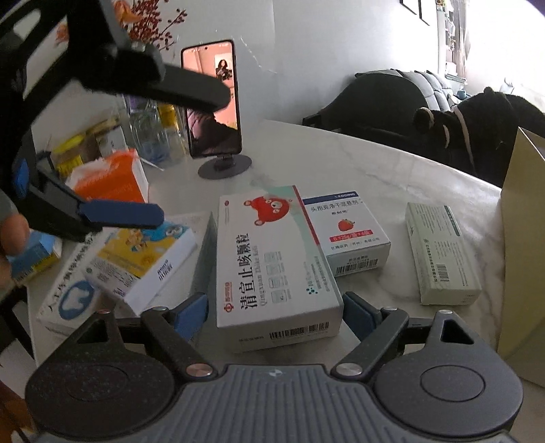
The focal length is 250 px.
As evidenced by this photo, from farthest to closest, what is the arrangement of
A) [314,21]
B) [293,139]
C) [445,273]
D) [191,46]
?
[314,21], [293,139], [191,46], [445,273]

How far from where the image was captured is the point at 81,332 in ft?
0.210

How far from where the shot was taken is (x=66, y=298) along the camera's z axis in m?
0.162

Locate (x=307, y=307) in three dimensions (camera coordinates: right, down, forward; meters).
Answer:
(0.018, 0.040, 0.140)

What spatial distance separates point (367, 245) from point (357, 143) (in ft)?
0.975

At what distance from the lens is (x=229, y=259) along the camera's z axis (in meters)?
0.172

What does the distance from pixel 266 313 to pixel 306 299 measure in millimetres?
24

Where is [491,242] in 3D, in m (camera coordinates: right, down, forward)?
(0.236, 0.008, 0.205)

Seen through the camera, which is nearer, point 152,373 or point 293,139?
point 152,373

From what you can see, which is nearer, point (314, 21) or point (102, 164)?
point (102, 164)

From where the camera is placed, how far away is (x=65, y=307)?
0.508 feet

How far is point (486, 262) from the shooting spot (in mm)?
188

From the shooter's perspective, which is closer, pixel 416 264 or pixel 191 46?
pixel 416 264

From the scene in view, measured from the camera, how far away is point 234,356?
6.18 inches

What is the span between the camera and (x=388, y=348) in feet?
0.218

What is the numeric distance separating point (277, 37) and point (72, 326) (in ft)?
3.020

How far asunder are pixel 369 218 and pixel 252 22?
0.755m

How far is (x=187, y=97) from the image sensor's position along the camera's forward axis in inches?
2.51

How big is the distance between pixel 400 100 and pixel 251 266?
0.970 metres

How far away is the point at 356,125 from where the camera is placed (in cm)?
96.7

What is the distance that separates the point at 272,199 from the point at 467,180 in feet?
1.020

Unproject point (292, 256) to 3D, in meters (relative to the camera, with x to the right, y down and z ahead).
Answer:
(0.011, 0.014, 0.170)

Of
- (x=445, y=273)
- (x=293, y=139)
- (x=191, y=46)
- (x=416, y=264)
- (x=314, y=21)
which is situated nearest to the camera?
(x=445, y=273)
